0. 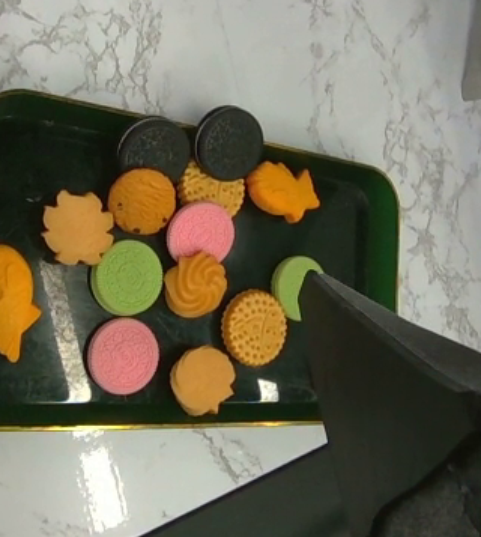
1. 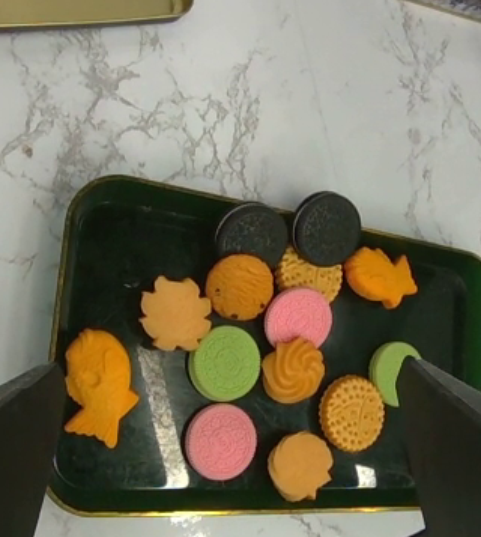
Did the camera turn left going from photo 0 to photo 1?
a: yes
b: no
a
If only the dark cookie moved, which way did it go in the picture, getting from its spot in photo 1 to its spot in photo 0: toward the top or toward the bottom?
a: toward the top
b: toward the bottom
a
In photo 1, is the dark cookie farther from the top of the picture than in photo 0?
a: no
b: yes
b
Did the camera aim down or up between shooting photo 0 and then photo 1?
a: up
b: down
a
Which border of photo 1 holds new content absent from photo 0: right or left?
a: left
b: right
a
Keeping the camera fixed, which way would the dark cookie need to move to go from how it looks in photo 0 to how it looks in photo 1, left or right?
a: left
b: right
b
